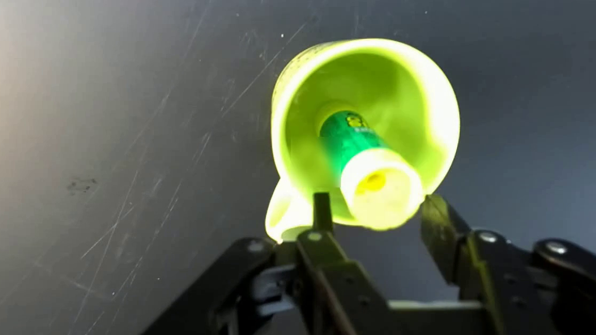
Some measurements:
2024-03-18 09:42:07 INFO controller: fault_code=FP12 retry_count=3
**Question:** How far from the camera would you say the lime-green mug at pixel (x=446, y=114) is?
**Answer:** roughly 177 mm

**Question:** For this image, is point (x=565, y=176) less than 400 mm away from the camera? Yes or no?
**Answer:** yes

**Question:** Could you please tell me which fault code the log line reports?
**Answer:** The log line reports the fault code FP12.

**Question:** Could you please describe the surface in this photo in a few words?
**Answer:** A dark, scratched, smooth surface.

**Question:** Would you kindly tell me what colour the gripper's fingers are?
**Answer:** The gripper's fingers are black.

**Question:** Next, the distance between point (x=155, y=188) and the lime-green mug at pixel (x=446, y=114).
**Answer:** roughly 195 mm

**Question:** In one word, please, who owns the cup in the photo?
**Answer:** I'm sorry, but I can't tell who owns the cup from a photo.

